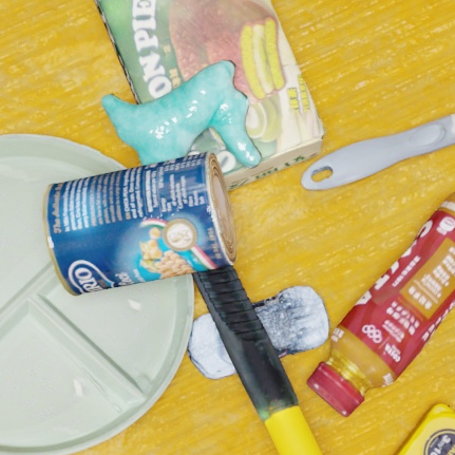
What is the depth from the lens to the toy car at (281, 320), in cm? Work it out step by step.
Edge pixels: (187, 354), (326, 311)
True size across the line of sight ≈ 10.5 cm
Size in the image = √((326 - 187)² + (354 - 311)²) = 145 px
Focal length ≈ 970 px
Distance from the camera = focal length · true size / size in the image = 970 · 10.5 / 145 = 70.2 cm
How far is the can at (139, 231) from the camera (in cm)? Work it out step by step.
Edge pixels: (48, 245), (231, 208)
True size across the line of sight ≈ 12.1 cm
Size in the image = √((231 - 48)² + (245 - 208)²) = 187 px
Distance from the camera = focal length · true size / size in the image = 970 · 12.1 / 187 = 62.8 cm
